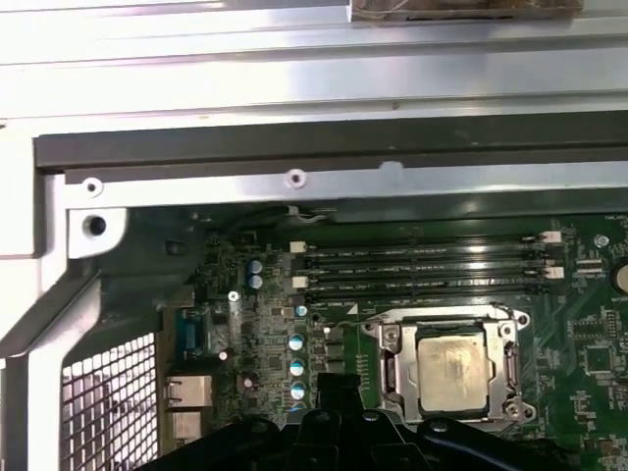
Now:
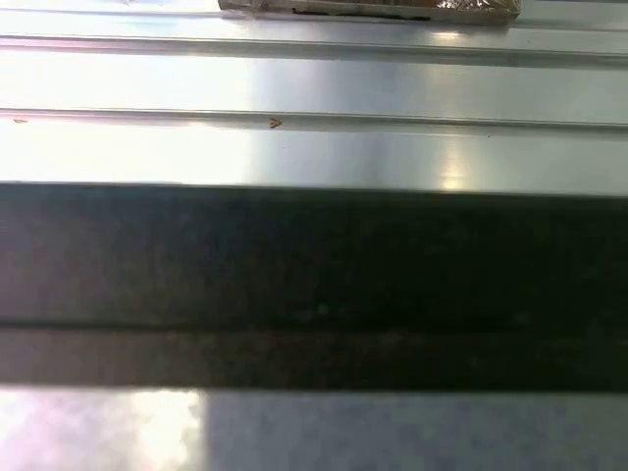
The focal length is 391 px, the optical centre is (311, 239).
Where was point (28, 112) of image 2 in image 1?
[209, 110]
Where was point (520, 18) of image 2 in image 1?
[582, 10]
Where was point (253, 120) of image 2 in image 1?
[379, 105]
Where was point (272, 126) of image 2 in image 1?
[394, 108]
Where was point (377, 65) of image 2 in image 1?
[471, 56]
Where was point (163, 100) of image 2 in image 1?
[310, 95]
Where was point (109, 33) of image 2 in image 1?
[264, 46]
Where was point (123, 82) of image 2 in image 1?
[278, 83]
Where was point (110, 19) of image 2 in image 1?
[264, 34]
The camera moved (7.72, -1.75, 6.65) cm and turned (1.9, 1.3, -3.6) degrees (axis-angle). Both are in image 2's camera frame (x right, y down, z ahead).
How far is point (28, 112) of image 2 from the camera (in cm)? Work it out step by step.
In image 1: (209, 110)
Lens distortion: small
Without the rotation = (209, 110) rotated by (-1.9, -1.3, 3.6) degrees = (208, 117)
Parallax in x = 208 - 28 = 180 px
Pixels from centre = 208 - 311 = -103 px
Depth = (focal length * move right - pixels from centre * move ahead) / parallax = (391 * 7.72 - (-103) * 6.65) / 180 = (3018.52 - (-684.95)) / 180 = 3703.47 / 180 = 20.6 cm
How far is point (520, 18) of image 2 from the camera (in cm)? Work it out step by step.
In image 1: (582, 10)
Lens distortion: small
Without the rotation = (582, 10) rotated by (-1.9, -1.3, 3.6) degrees = (577, 47)
Parallax in x = 577 - 520 = 57 px
Pixels from centre = 577 - 311 = 266 px
Depth = (focal length * move right - pixels from centre * move ahead) / parallax = (391 * 7.72 - 266 * 6.65) / 57 = (3018.52 - 1768.9) / 57 = 1249.62 / 57 = 21.9 cm
